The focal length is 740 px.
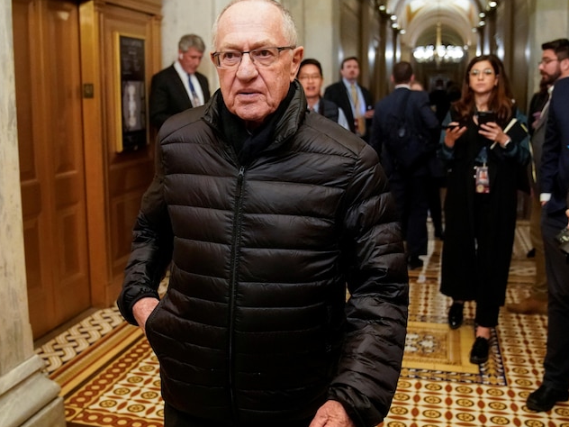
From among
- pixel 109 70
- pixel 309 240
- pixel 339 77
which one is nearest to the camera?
pixel 309 240

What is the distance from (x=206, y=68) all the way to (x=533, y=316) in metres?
3.67

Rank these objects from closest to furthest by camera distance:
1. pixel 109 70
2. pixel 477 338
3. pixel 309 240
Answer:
1. pixel 309 240
2. pixel 477 338
3. pixel 109 70

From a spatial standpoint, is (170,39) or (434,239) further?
(434,239)

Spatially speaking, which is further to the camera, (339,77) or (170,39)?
(339,77)

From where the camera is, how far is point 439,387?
4544 millimetres

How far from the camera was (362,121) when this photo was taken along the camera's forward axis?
26.8 feet

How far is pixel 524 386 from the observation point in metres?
4.54

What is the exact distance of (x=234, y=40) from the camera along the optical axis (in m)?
1.94

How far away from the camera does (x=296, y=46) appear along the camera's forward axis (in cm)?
207

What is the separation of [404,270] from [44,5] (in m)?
4.19

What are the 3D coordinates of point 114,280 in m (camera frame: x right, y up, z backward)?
(-1.43, -0.57, -6.30)

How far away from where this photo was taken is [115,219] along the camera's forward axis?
629 centimetres

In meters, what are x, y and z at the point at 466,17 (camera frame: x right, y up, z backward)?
(9.21, 9.90, -37.40)

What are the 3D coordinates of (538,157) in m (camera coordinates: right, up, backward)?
(1.85, 0.41, -5.35)

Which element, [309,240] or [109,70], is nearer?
[309,240]

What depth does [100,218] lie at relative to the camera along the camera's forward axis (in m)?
6.00

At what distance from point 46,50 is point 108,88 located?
77 cm

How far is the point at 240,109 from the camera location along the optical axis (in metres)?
1.98

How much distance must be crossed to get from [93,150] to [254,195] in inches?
166

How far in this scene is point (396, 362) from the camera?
1.93 m

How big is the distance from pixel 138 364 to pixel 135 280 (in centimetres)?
288

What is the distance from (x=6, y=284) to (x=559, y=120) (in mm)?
3036
